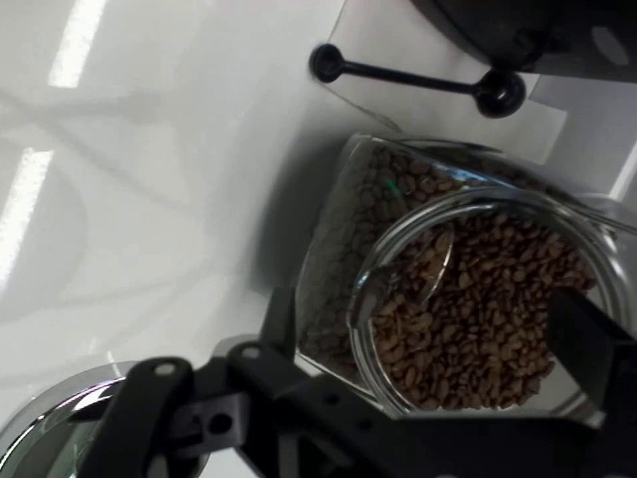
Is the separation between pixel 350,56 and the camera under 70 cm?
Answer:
Yes
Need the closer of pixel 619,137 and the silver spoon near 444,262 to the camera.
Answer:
The silver spoon near 444,262 is closer to the camera.
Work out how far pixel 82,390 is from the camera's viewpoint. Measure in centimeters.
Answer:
Approximately 27.5 cm.
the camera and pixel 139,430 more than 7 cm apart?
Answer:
Yes
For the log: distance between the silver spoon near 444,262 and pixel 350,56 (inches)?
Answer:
The distance is about 5.5 in.
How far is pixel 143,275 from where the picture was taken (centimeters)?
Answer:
Pixel 143,275 sits about 28.0 cm away.
